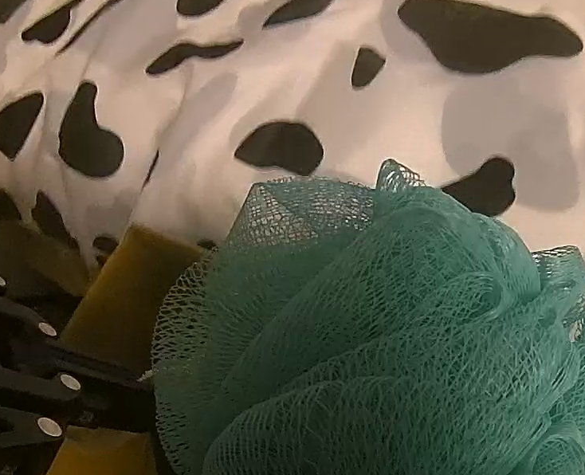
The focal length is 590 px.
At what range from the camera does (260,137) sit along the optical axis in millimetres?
318

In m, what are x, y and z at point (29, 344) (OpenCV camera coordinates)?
(-0.084, 0.030, 0.174)

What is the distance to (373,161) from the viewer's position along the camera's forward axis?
289 millimetres

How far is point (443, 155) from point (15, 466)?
22.6cm

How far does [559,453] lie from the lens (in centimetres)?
7.2

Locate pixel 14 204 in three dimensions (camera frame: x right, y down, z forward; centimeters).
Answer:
(-22.7, -3.4, 45.0)

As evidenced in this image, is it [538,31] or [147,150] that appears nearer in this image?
[538,31]

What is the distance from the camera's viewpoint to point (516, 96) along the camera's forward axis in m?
0.280

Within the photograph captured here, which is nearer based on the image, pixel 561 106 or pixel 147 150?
pixel 561 106

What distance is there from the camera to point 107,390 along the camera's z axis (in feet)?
0.598

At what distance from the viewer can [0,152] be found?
43.8cm

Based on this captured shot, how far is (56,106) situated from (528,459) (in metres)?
0.402

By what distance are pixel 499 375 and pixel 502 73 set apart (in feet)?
0.835

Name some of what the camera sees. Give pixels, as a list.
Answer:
- teal mesh bath pouf (404, 391)

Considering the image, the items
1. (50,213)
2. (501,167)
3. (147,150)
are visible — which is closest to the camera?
(501,167)

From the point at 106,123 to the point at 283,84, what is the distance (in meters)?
0.118

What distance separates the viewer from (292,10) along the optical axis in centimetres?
35.4

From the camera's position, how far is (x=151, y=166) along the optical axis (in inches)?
13.19
